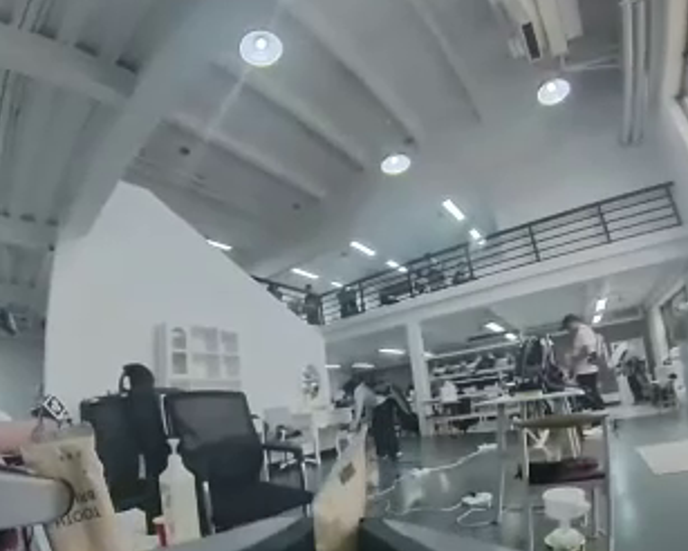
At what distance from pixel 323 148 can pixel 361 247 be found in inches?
91.39

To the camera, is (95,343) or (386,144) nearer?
(95,343)

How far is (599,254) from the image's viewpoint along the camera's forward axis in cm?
450.2

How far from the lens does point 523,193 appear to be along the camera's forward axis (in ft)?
18.495

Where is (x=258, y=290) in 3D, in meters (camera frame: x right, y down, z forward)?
(-1.233, 0.191, 4.857)

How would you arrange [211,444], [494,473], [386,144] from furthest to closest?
[386,144] > [494,473] > [211,444]

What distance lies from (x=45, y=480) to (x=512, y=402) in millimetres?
1895

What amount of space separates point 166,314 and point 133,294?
42.9cm

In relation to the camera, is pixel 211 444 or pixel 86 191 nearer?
pixel 211 444

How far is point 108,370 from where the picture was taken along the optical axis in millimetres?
2654

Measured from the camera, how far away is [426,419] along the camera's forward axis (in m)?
5.554

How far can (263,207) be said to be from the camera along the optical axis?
772.8 cm

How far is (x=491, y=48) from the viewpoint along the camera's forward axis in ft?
15.088

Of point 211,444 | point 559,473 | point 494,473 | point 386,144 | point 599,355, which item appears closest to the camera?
point 559,473

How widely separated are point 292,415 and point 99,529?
447.9cm

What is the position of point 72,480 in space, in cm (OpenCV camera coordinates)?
(-16.6, 11.4, 14.7)

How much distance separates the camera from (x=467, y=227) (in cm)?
699.5

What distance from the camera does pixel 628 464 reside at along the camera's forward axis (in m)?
1.960

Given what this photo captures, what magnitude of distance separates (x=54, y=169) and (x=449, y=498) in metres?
3.765

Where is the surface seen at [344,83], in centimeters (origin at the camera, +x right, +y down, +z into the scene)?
(-0.5, -323.4, 555.4)

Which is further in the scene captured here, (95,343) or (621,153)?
(621,153)

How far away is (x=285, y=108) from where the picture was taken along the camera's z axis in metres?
5.712

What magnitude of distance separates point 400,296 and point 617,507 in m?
5.654
